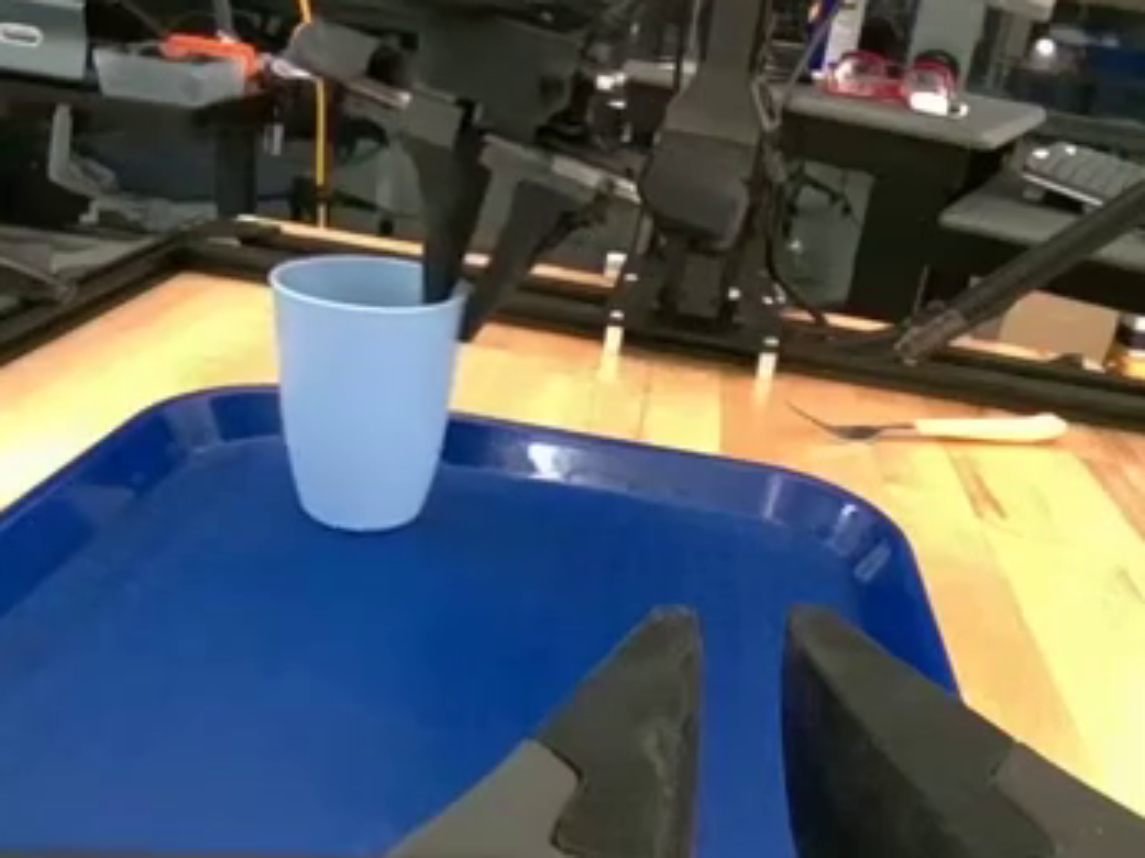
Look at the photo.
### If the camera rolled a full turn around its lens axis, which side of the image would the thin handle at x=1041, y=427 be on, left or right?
right

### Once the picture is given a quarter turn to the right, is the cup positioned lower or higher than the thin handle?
higher

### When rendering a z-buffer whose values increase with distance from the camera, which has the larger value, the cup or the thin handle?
the thin handle

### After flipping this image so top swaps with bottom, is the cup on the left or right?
left

